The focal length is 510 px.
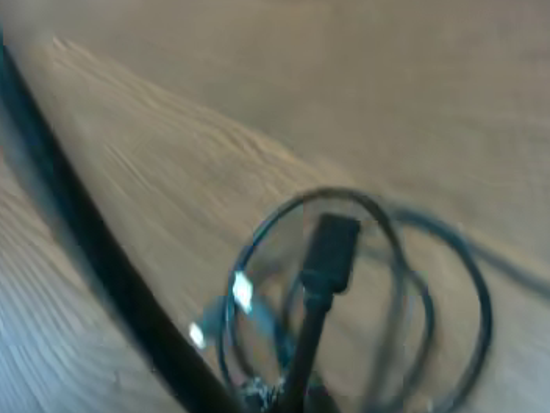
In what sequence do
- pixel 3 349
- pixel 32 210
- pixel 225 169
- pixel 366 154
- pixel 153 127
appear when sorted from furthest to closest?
pixel 32 210, pixel 153 127, pixel 3 349, pixel 225 169, pixel 366 154

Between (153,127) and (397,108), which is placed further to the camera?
(153,127)

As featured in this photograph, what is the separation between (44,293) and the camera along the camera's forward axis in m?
0.41

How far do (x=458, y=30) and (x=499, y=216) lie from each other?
14.2cm

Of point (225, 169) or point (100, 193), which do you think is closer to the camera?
point (225, 169)

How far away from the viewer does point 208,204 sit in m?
0.36

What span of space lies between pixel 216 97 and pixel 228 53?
1.96 inches

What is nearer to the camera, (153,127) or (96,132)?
(153,127)

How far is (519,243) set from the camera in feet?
0.78

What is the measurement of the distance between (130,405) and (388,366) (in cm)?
16.3

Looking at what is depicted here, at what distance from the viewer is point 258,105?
391 mm

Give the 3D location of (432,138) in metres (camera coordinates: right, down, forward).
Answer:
(0.092, -0.040, 0.295)

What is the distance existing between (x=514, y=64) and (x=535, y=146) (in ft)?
0.20

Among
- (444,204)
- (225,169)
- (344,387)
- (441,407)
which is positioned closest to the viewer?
(441,407)

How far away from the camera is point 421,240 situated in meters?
0.27

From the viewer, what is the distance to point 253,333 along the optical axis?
11.33 inches

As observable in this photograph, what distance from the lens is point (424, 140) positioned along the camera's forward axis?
0.30 metres

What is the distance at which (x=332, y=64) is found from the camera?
0.37 metres

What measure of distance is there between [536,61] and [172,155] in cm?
26.8

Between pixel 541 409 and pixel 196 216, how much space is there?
24.4cm

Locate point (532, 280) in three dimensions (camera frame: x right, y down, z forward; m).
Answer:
(0.118, 0.034, 0.226)

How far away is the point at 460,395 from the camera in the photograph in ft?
0.71

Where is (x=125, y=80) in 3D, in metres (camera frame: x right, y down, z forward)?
(-0.148, -0.125, 0.518)
